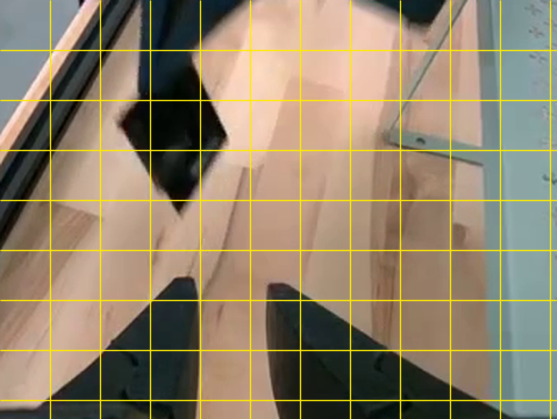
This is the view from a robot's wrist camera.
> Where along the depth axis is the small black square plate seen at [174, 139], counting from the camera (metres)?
Around 0.255m.
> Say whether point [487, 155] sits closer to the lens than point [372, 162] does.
yes
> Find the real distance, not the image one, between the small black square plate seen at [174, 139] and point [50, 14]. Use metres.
About 1.504m apart.
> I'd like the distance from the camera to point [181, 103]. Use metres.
About 0.260m from the camera.
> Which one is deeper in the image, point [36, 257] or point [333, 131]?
Farther: point [333, 131]
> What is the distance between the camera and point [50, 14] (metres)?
Somewhere near 1.506m.
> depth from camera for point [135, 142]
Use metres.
About 0.240m from the camera.
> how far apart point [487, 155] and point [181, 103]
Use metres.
Roughly 0.136m in a straight line.
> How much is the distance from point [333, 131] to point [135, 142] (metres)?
~0.193m
